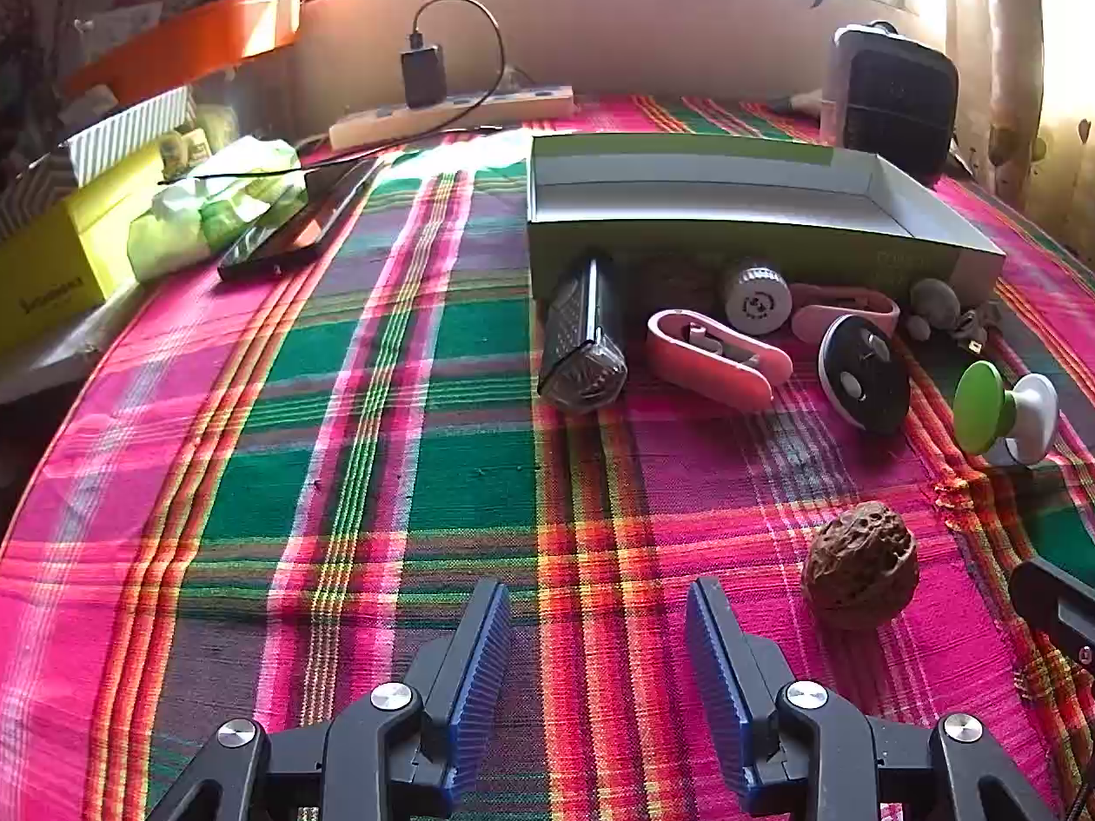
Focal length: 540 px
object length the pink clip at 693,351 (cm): 4.5
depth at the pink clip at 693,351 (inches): 6.5
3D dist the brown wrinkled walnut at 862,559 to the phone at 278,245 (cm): 33.4
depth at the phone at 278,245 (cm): 26.5
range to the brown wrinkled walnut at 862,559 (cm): 10.7
